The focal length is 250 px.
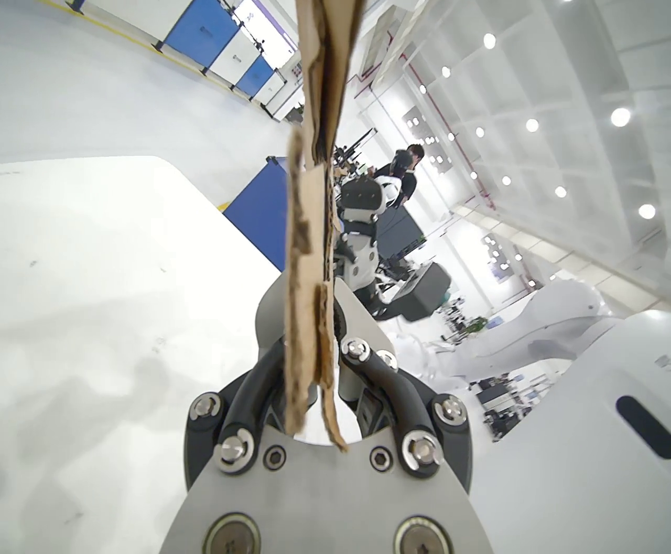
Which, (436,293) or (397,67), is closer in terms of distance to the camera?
(436,293)

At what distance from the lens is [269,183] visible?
1021 mm

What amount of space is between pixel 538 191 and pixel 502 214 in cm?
129.4

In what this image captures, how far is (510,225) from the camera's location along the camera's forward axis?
22.093ft

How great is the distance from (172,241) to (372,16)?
6.507 metres

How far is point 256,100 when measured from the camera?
18.352ft

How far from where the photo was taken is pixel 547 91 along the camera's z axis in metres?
3.893

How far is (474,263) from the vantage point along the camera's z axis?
6.859 metres

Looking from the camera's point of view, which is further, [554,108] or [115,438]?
[554,108]

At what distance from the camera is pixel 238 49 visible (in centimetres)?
407.7

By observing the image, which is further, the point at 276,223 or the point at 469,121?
the point at 469,121

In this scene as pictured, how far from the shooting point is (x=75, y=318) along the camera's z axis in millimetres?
265

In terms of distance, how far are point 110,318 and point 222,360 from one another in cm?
16.0

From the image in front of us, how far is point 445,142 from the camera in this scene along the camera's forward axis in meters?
6.792

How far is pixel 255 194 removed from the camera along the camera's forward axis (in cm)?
104.5

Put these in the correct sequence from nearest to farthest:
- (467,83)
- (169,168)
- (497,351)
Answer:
(497,351), (169,168), (467,83)

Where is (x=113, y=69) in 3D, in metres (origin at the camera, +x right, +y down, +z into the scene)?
(-1.904, -1.913, 2.022)

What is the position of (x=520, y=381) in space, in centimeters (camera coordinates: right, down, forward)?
(435.4, 218.1, 543.3)

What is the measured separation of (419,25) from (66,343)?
25.764ft

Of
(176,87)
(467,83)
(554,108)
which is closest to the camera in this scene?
(176,87)

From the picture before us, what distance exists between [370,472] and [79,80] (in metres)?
2.799

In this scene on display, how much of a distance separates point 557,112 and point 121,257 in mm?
6369

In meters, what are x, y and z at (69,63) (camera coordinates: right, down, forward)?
(-1.898, -1.627, 1.600)
